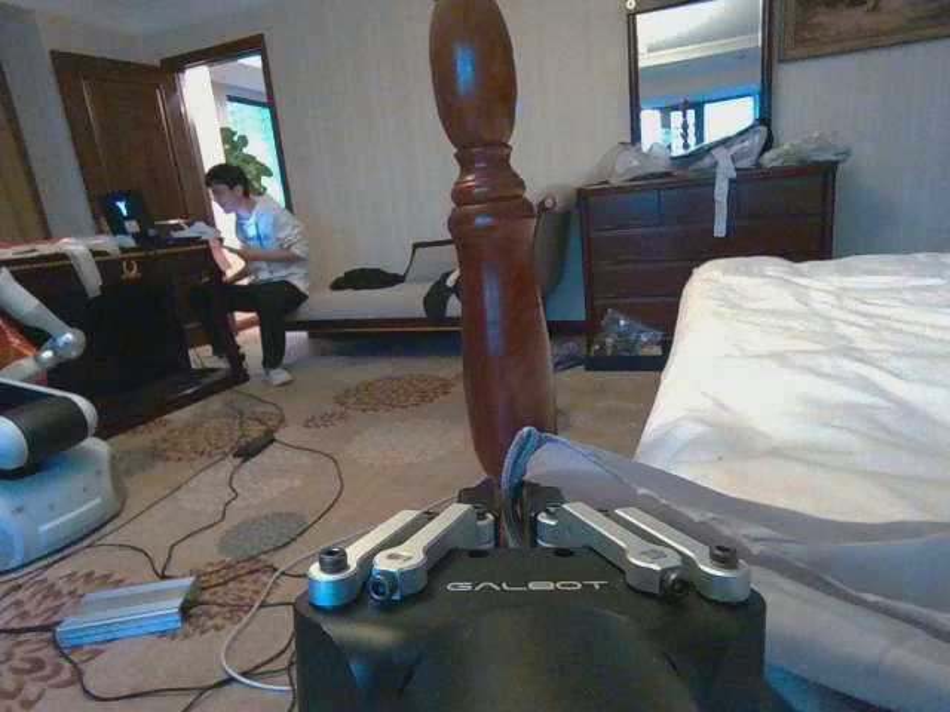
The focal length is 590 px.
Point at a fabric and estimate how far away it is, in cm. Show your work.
Location: (272, 229)
Endpoints: (244, 246), (307, 243)
Apparent size = √((307 - 244)² + (246 - 243)²) = 63 px
Physical size ≈ 34.3 cm
Distance from the camera = focal length × physical size / apparent size = 590 × 34.3 / 63 = 321.2 cm
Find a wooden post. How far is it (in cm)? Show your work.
Location: (506, 347)
Endpoints: (454, 241), (532, 233)
Apparent size = √((532 - 454)² + (241 - 233)²) = 78 px
Physical size ≈ 7.9 cm
Distance from the camera = focal length × physical size / apparent size = 590 × 7.9 / 78 = 59.8 cm
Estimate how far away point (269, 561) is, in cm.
151.4
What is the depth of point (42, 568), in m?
1.59
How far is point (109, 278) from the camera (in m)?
2.56
